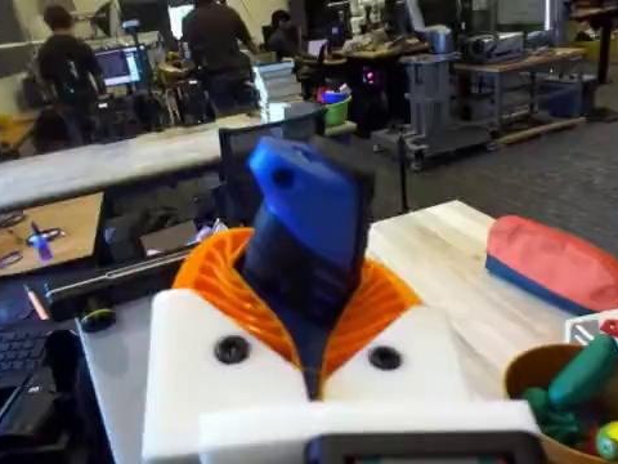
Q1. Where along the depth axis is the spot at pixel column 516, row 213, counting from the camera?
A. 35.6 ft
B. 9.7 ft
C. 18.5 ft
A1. B.

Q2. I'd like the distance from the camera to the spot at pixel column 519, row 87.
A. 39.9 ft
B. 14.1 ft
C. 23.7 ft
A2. B.

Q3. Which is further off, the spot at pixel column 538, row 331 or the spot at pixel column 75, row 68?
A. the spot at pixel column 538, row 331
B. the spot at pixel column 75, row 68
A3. B.

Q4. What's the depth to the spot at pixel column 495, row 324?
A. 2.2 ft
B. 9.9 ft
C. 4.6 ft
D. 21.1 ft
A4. A.

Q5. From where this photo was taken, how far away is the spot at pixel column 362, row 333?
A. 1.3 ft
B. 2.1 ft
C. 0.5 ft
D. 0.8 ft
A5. C.

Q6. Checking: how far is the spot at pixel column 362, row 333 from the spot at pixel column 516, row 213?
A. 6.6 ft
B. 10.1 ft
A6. B.

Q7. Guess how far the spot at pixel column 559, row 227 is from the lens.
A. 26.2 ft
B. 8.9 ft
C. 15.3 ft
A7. B.

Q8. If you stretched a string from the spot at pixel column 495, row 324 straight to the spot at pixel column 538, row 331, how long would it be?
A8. 0.2 ft

